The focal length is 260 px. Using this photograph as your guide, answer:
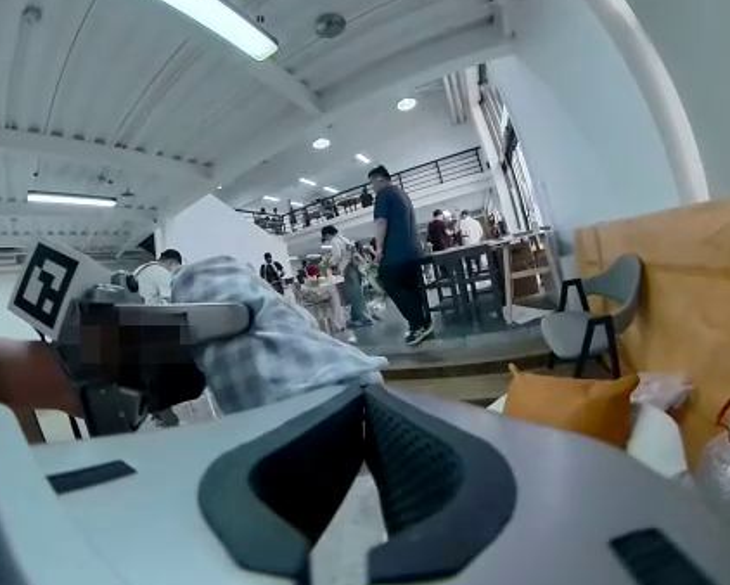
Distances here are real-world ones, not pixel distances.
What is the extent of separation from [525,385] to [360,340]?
94.37 inches

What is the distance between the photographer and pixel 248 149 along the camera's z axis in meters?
2.693

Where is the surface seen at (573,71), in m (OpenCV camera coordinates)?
(1.239, -1.241, 0.960)

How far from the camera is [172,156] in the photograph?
2502 millimetres

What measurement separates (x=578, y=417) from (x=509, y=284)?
5.928 ft

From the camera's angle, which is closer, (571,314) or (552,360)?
(571,314)

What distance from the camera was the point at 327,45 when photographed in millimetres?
1560

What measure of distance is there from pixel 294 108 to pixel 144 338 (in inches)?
117.31

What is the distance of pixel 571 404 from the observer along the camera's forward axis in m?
0.541

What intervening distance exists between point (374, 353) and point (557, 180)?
7.685ft

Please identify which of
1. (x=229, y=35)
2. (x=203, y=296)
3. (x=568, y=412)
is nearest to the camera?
(x=203, y=296)

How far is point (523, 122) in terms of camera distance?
219.6 cm

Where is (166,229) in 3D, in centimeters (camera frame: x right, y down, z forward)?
(-339.3, -100.3, 373.7)

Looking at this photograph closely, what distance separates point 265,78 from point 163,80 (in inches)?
34.54

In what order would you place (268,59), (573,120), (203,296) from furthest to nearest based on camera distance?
(268,59) > (573,120) > (203,296)

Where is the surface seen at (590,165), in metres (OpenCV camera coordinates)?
(1.457, -0.769, 1.244)

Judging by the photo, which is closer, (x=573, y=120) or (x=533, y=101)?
(x=573, y=120)

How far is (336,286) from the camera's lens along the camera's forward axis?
3587mm

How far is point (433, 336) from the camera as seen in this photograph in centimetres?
252.3

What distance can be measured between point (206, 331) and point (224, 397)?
0.189 feet

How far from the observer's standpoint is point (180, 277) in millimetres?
216

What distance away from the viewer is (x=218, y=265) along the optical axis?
23.1 cm

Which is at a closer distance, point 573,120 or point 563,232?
point 573,120
